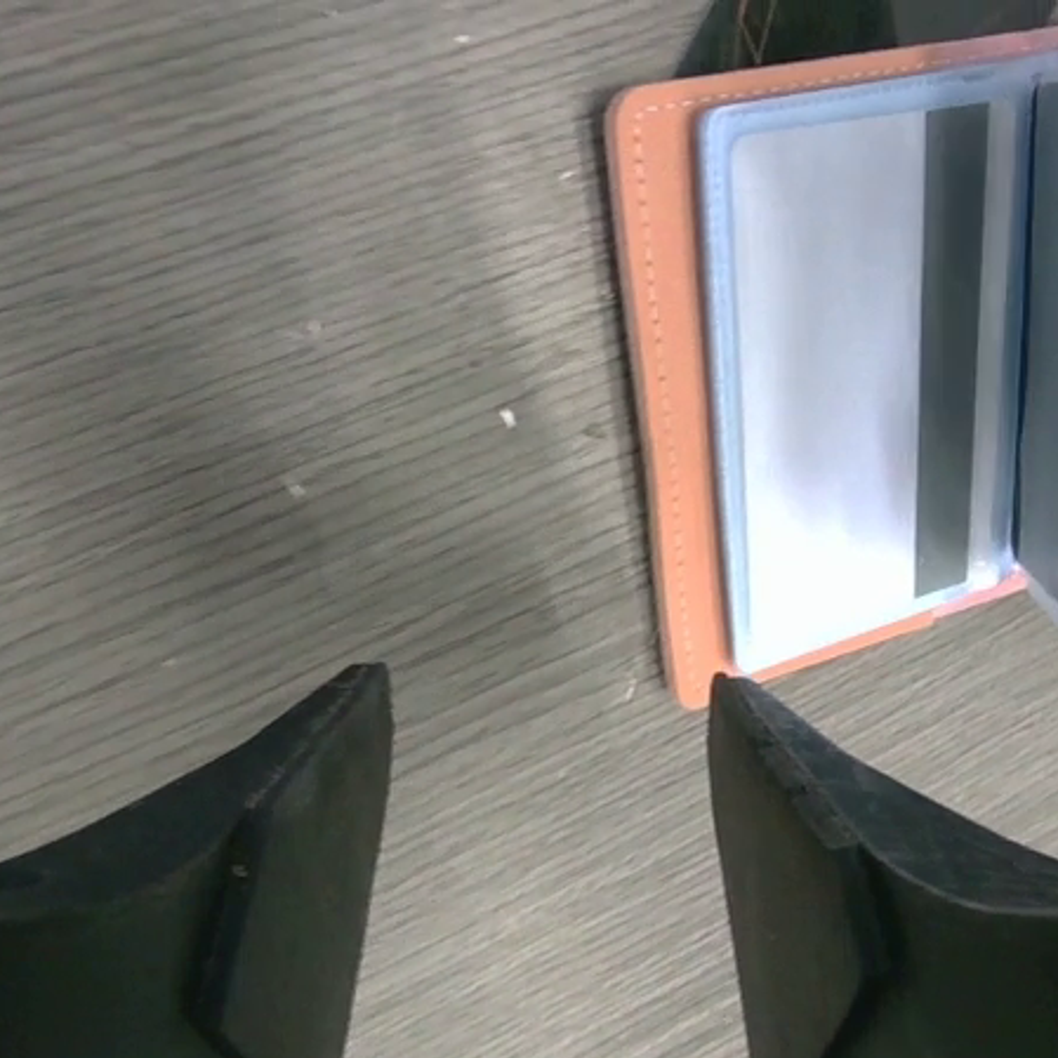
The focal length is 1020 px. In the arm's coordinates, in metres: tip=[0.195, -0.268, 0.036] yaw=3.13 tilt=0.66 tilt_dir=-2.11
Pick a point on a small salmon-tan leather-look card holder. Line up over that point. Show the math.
Small salmon-tan leather-look card holder: at (1009, 258)
Going straight down, the gripper lands at: (486, 632)
Offset right in the image ≈ 0.090 m
Offset up in the image ≈ 0.060 m
Image right, in the arm's axes = (cos(yaw), sin(yaw)) = (cos(3.13), sin(3.13)) = (-1.000, 0.012)
Image up, in the arm's axes = (-sin(yaw), cos(yaw)) = (-0.012, -1.000)
Move = offset right × image right + offset up × image up = 0.090 × (-1.000, 0.012) + 0.060 × (-0.012, -1.000) = (-0.091, -0.059) m
New position = tip + move = (0.195, -0.268) + (-0.091, -0.059) = (0.104, -0.327) m
Distance to move = √((-0.091)² + (-0.059)²) = 0.108 m
Lined up to begin with (within 0.02 m)? 0.108 ≥ 0.02, so no
